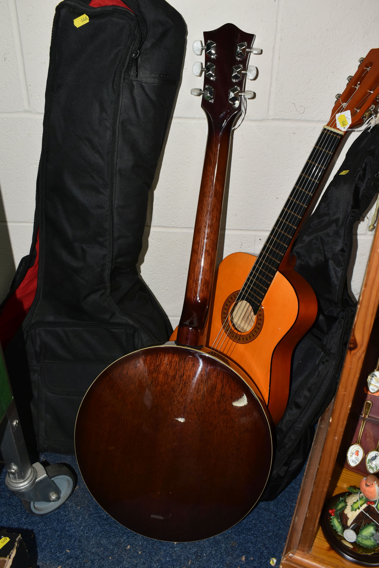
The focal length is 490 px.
**Question:** Between the guitar neck at (289,218) and the enamel spoon at (357,447), how far is it?
(1) 17.2 inches
(2) 79.4 inches
(3) 36.9 inches
**Answer:** 1

**Question:** Work out how far the enamel spoon at (357,447) is from the camera's viewpoint.
(1) 21.3 inches
(2) 34.2 inches
**Answer:** 2

**Question:** From this vantage point, how far off is the guitar neck at (289,218)?
(1) 36.8 inches
(2) 17.5 inches
**Answer:** 1

**Question:** At what distance from the camera does the spot at (242,395) appear?
(1) 128.4 inches
(2) 81.5 inches
(3) 32.8 inches
(4) 51.7 inches
**Answer:** 3

**Question:** Work out how far the banjo at (182,385) is from the camera's viewpoint.
(1) 281.3 inches
(2) 68.0 inches
(3) 138.3 inches
(4) 33.4 inches
**Answer:** 4

**Question:** What is the distance between the camera and the spot at (126,479)?
(1) 76.8 inches
(2) 51.7 inches
(3) 34.8 inches
**Answer:** 3

